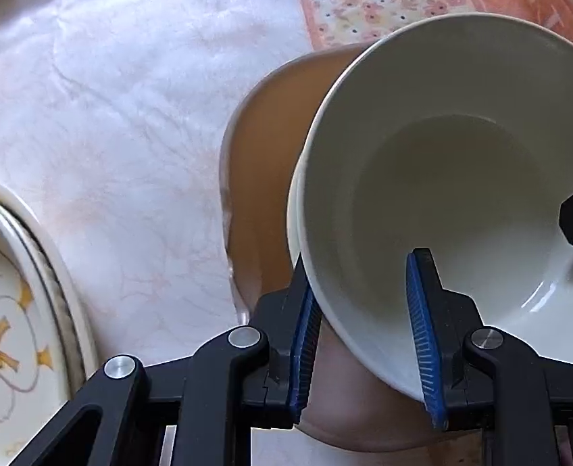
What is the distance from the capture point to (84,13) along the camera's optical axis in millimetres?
239

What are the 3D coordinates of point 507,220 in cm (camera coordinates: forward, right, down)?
(14.0, 8.1, -0.3)

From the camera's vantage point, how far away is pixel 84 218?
212mm

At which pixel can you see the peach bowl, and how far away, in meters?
(269, 160), 0.147 meters

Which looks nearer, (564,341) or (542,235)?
(564,341)

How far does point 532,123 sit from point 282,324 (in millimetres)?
109

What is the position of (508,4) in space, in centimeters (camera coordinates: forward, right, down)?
(21.0, 13.9, -14.4)

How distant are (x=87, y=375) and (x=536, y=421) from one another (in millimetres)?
169

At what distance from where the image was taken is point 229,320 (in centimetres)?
19.7

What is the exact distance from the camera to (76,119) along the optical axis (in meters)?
0.224

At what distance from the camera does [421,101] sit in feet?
0.416

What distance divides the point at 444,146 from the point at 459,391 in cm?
9.4

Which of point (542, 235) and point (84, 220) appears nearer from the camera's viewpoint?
point (542, 235)

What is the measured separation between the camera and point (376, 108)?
121 mm

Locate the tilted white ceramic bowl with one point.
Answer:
(475, 187)

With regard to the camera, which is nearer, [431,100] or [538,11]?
[431,100]

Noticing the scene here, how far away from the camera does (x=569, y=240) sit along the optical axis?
11.3 centimetres

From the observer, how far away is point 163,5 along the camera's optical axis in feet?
0.766

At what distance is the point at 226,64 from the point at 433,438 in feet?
0.682
